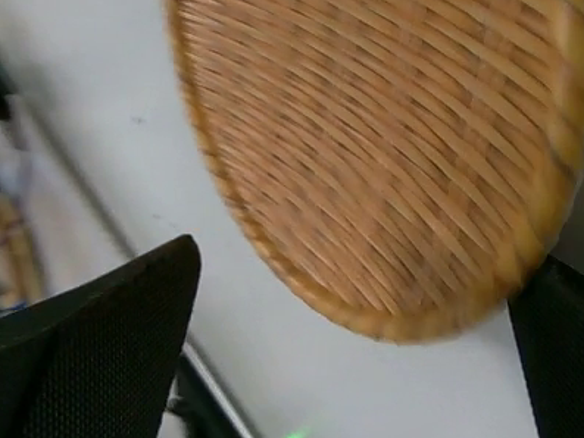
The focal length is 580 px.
Which lies at the greater depth: the surface at (431, 285) or the surface at (559, 224)?
surface at (431, 285)
Which lies at the greater depth: the surface at (150, 360) or the surface at (230, 118)?
surface at (230, 118)
Which lies at the greater depth: the surface at (80, 66) or the surface at (155, 68)?
surface at (80, 66)
How much distance separates the camera from the surface at (247, 324) (cm)? No need to be exact. Leave out the unit.
30
What's the straight distance from the surface at (150, 360) over to the surface at (80, 66) (cm)? No need to be exact. Leave out the unit.
33
If I drew a straight line from the surface at (431, 285) to the surface at (155, 68), how long would it be (cm)? No need to be exact. Leave out the unit.
20
